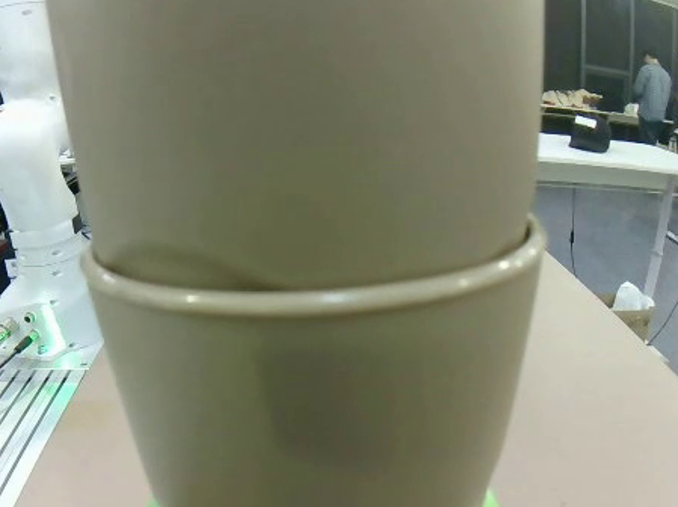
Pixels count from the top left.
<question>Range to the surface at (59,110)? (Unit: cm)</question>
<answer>70.0</answer>
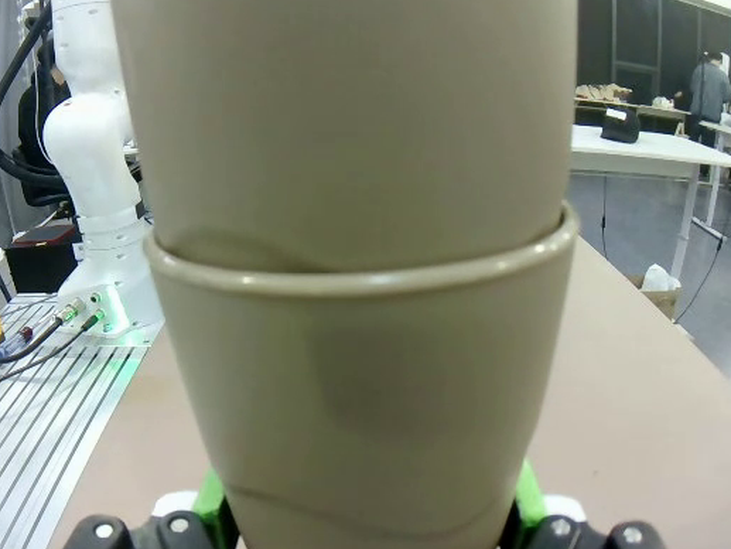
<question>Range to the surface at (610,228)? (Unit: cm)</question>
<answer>338.8</answer>
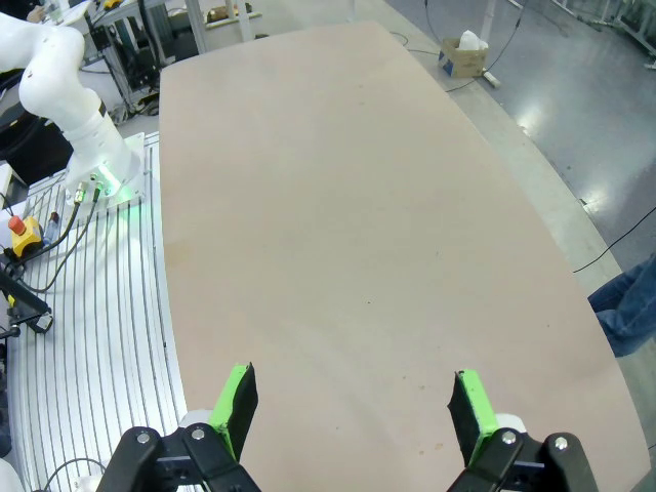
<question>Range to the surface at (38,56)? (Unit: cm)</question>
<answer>45.2</answer>
